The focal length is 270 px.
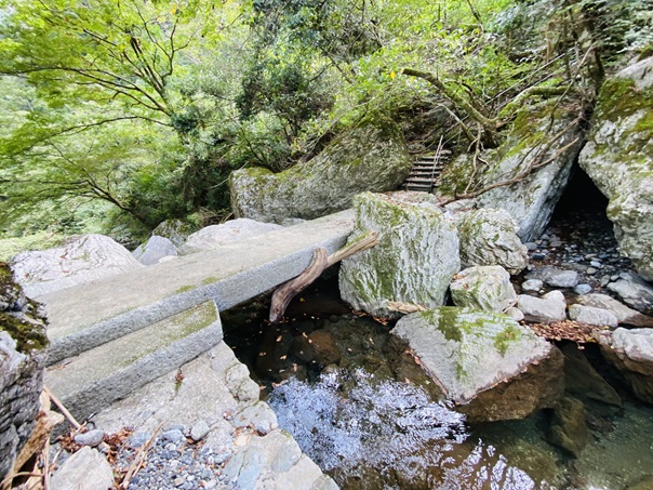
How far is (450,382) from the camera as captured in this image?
2836 mm

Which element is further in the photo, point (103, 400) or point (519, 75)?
point (519, 75)

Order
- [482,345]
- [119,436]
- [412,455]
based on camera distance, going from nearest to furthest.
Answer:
1. [119,436]
2. [412,455]
3. [482,345]

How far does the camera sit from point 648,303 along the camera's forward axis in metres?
3.48

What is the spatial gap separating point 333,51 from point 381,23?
4.52 ft

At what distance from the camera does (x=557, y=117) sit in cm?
494

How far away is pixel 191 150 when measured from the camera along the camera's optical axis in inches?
279

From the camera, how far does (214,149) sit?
729cm

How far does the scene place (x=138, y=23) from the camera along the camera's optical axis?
629 centimetres

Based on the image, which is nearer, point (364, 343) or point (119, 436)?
point (119, 436)

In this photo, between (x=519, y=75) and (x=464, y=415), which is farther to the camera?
(x=519, y=75)

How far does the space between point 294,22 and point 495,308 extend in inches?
269

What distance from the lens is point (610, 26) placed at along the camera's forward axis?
4000 mm

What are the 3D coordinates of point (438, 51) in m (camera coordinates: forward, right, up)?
(5.00, 2.06, 3.56)

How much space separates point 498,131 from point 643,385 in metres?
5.35

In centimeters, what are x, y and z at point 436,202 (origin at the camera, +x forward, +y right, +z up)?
(592, 239, 92)

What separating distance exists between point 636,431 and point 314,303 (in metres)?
3.69

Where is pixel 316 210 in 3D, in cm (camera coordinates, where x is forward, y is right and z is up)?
(646, -24, 82)

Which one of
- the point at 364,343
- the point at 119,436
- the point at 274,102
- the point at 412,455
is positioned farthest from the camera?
the point at 274,102

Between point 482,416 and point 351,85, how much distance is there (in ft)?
18.9

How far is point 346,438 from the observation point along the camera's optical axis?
2.46m

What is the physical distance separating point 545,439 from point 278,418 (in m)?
2.37

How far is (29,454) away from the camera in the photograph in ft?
3.47
